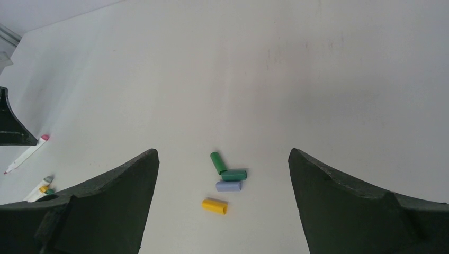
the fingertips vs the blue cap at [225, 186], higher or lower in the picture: higher
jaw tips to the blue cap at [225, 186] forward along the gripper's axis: 0.039m
